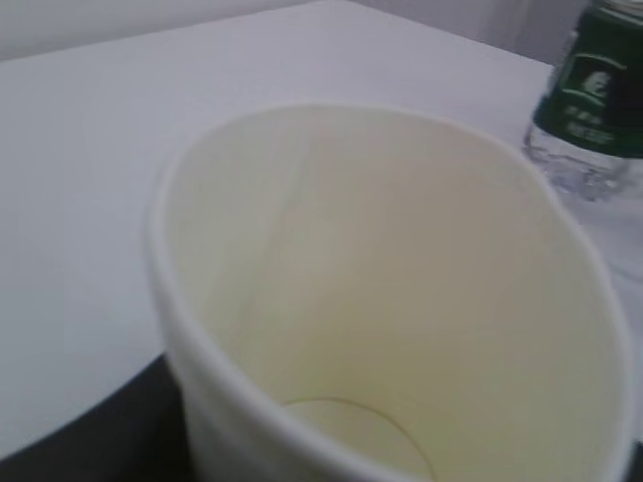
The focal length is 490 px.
From where the picture was taken, the surface at <448, 101> is about 468 mm away.
Relative to the camera, the surface at <341, 27> sits at a depth of 602 mm.
Between the surface at <145, 226> and the surface at <106, 64>, the one closer to the camera is the surface at <145, 226>.
The estimated distance from the surface at <24, 284> to the surface at <341, 27> is 491 mm.
Seen from the camera, the surface at <346, 94> lies at a depth of 443 mm.
The surface at <145, 226> and the surface at <346, 94> are 245 mm apart.
A straight line from the surface at <448, 101> to the surface at <106, 64> would be 304 mm long.
